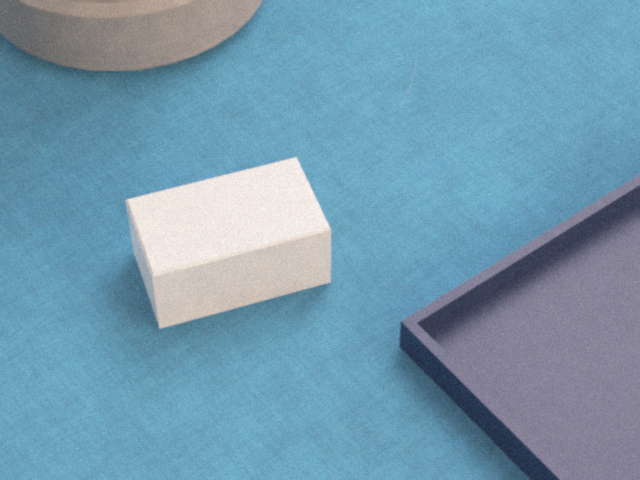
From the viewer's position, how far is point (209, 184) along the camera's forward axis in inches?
18.32

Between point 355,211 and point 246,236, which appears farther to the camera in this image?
point 355,211

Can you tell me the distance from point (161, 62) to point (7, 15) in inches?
2.52

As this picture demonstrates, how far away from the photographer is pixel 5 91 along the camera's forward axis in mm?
539

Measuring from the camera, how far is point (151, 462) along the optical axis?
1.397ft

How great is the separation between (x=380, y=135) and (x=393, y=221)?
4.5cm

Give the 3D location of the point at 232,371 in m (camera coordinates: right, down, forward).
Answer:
(-0.029, 0.043, 0.449)

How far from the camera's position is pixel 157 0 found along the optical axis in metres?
0.523

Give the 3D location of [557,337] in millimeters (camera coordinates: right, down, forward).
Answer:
(79, 33, 454)

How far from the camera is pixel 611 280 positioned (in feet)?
1.541

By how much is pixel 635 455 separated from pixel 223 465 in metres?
0.128

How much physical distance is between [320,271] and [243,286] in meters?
0.028

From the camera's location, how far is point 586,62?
54.9 cm

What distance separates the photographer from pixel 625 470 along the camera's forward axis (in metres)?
0.420

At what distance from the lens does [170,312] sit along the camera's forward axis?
1.493 ft

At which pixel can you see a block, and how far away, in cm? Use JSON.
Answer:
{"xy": [229, 241], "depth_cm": 44.8}

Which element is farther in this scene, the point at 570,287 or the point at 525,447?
the point at 570,287
